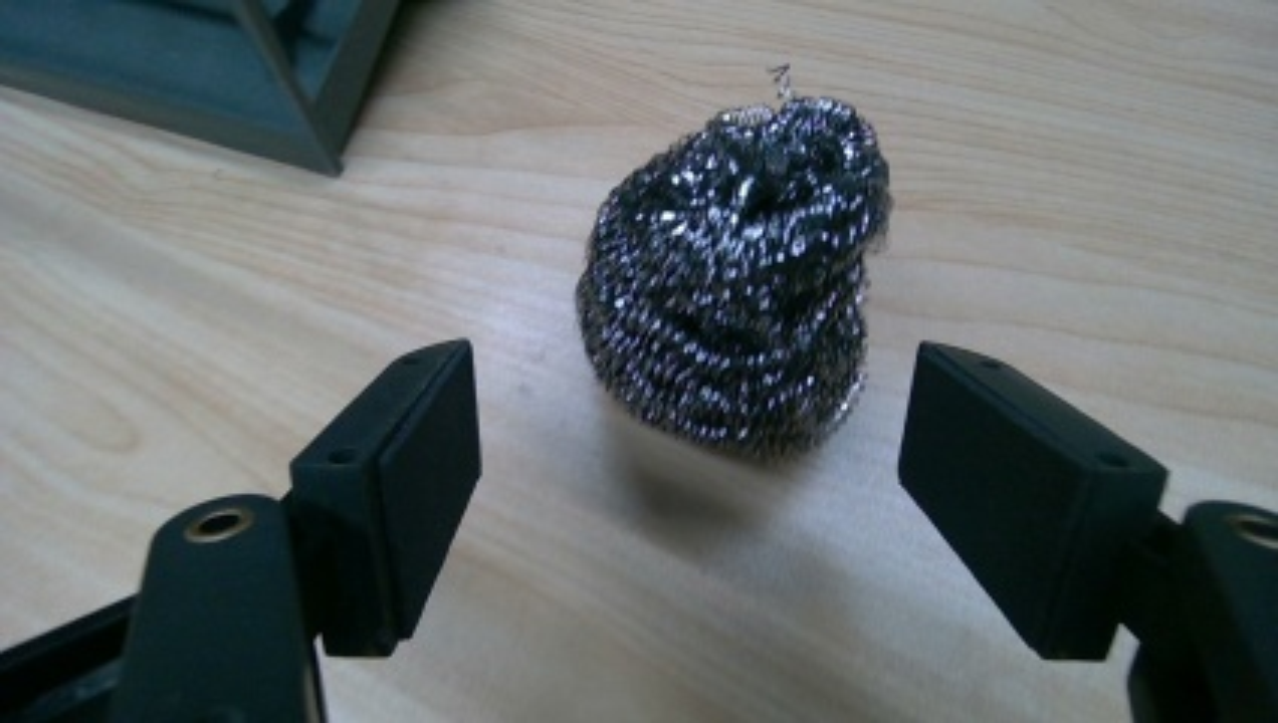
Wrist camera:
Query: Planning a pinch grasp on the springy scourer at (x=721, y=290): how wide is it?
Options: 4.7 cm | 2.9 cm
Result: 4.7 cm
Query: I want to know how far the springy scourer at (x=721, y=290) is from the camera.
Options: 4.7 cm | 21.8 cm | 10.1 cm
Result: 10.1 cm
